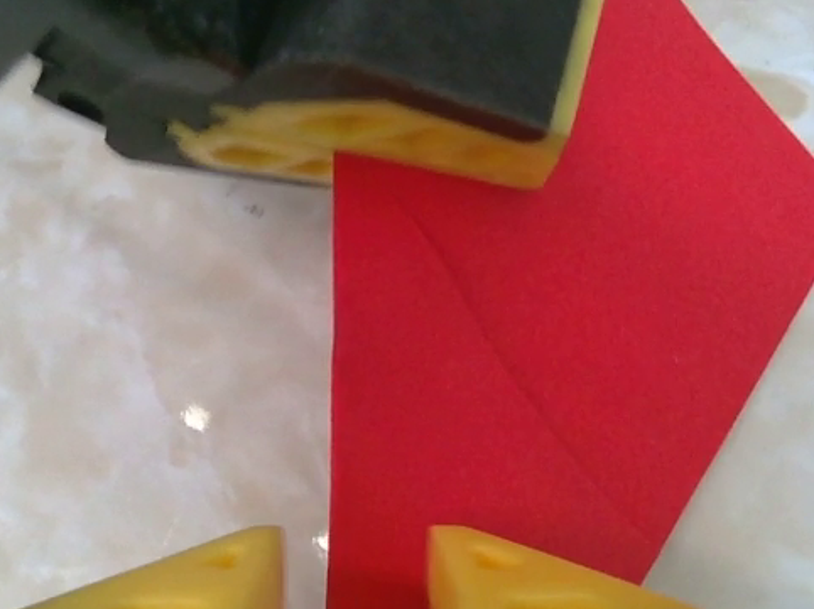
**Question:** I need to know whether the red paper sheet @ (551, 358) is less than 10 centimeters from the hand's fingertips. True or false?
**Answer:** true

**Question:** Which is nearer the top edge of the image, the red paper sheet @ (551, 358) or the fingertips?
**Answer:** the red paper sheet @ (551, 358)

